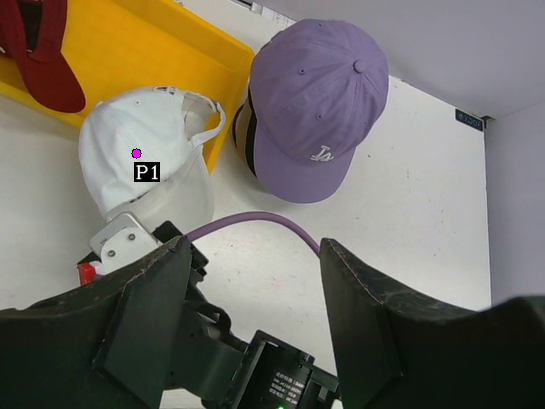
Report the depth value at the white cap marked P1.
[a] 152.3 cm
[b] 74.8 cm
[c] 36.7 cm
c
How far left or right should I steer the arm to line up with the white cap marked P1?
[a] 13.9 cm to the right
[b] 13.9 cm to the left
b
